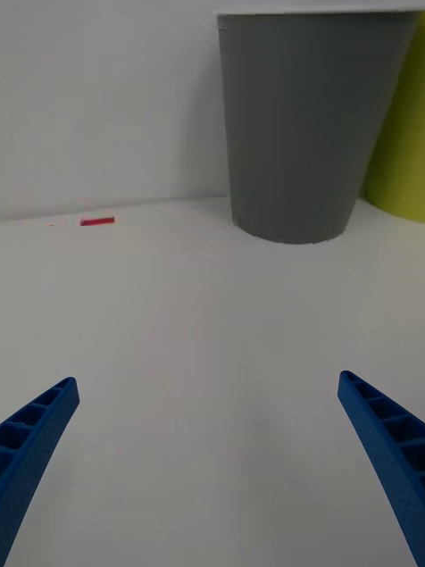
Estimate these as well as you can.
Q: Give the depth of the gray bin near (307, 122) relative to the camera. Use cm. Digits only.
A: 33.9
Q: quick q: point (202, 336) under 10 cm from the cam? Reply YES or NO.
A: NO
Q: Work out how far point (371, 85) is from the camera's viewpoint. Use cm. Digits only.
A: 32.0
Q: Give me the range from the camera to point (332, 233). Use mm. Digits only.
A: 435
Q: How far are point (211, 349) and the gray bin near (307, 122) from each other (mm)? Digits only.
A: 235
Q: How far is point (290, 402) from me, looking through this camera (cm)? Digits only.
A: 25.6
